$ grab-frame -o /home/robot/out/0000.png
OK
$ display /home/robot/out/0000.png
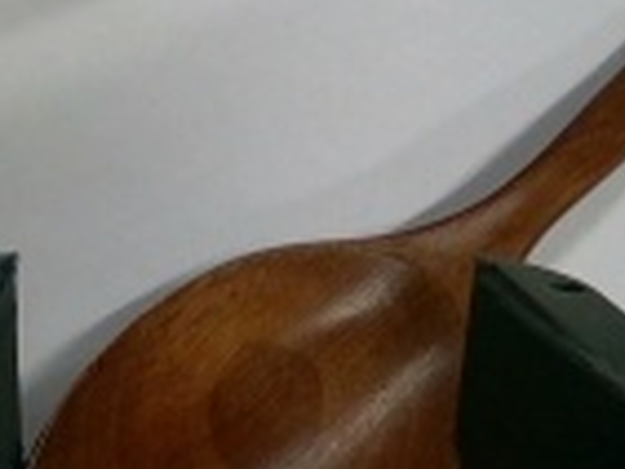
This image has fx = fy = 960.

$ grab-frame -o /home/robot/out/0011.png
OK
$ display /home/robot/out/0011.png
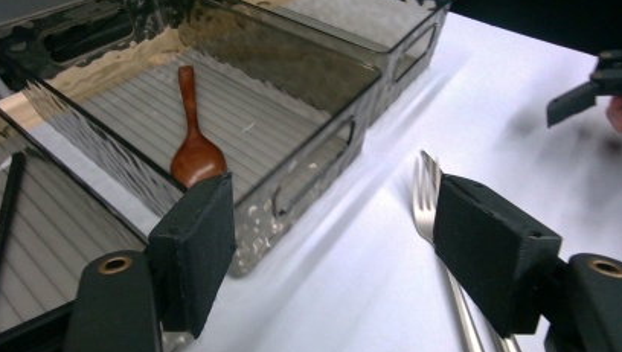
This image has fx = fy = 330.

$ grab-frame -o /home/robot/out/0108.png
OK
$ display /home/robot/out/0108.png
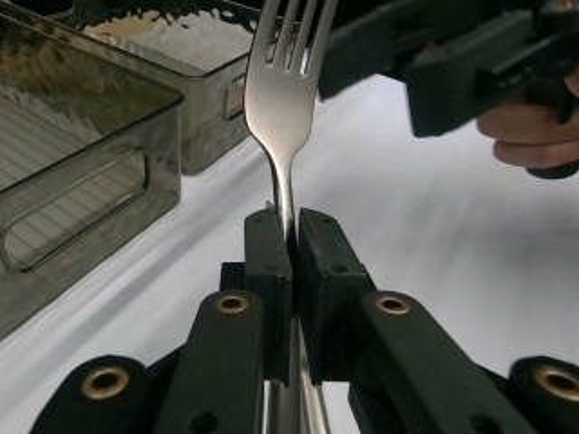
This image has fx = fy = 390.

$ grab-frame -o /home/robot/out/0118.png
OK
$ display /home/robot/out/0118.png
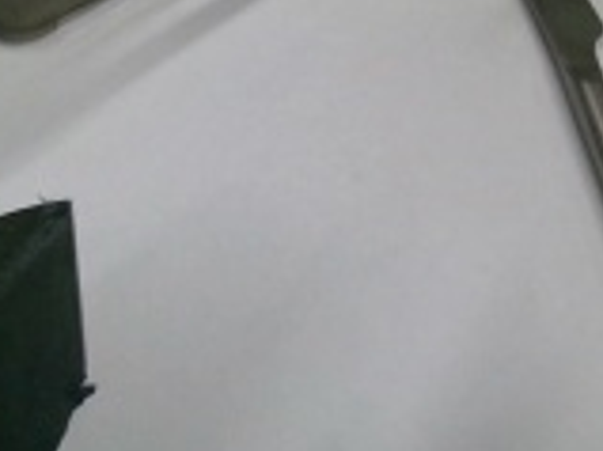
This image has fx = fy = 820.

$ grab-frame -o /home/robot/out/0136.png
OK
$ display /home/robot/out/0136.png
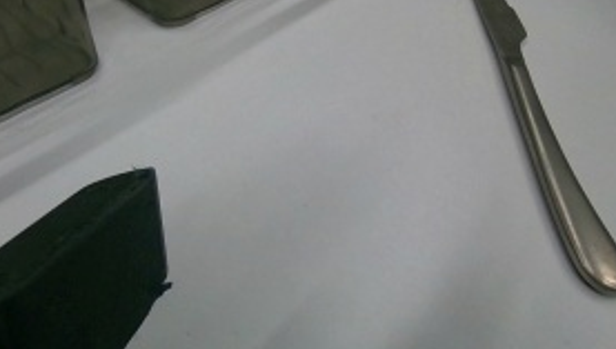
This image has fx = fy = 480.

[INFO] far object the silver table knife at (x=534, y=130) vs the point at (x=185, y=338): the silver table knife at (x=534, y=130)
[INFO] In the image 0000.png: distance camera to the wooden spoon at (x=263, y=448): 9.2 cm
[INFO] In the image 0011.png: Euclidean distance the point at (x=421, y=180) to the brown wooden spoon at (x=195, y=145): 18.0 cm
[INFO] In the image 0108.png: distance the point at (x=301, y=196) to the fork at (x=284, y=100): 16.4 cm
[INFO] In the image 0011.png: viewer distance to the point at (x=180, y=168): 23.8 cm
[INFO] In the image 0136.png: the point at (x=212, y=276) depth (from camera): 14.2 cm
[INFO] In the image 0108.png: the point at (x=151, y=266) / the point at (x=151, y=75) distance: 11.8 cm
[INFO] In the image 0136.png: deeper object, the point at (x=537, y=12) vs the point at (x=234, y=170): the point at (x=537, y=12)
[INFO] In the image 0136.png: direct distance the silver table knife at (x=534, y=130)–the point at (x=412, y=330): 9.9 cm
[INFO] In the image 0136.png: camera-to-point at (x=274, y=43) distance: 21.1 cm
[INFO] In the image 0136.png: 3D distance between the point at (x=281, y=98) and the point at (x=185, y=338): 9.6 cm
